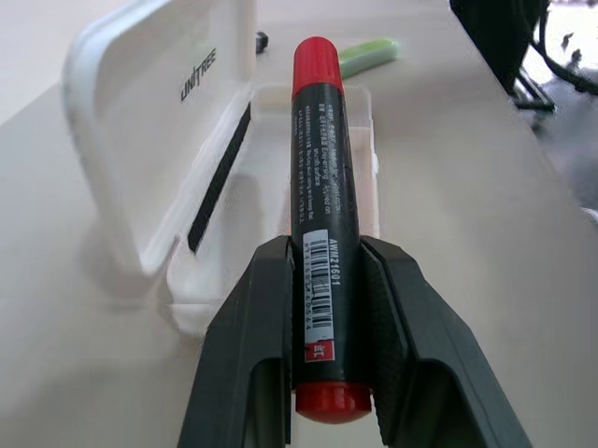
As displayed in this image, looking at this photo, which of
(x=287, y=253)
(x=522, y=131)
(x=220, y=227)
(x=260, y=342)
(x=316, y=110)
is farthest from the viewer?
(x=522, y=131)

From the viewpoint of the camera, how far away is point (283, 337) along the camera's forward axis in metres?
0.061

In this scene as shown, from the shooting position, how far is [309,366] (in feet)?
0.234

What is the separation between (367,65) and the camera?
33.2cm

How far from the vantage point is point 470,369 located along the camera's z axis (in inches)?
2.31

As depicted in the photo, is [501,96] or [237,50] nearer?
[237,50]

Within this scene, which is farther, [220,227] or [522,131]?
[522,131]

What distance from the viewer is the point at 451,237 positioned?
0.591 ft

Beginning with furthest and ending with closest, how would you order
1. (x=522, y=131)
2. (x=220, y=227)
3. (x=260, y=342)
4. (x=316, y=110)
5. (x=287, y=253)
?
1. (x=522, y=131)
2. (x=220, y=227)
3. (x=316, y=110)
4. (x=287, y=253)
5. (x=260, y=342)

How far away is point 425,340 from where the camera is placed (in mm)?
61

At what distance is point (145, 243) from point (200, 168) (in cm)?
6.2

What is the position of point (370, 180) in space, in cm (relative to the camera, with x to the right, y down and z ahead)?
(3.9, -2.4, 20.0)

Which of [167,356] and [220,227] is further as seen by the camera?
[220,227]

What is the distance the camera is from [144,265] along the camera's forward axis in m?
0.134

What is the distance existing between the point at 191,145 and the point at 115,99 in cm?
7.7

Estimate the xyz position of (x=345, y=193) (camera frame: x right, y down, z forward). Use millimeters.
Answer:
(12, -8, 99)

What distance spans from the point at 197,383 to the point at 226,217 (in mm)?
146

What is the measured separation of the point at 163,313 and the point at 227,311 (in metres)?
0.102

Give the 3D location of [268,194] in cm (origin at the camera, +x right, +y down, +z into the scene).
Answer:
(-1.7, -1.7, 20.8)

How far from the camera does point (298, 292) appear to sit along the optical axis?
79 mm

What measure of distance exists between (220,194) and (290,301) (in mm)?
149

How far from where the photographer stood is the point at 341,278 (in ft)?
0.261

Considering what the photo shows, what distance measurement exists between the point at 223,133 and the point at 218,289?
98 millimetres
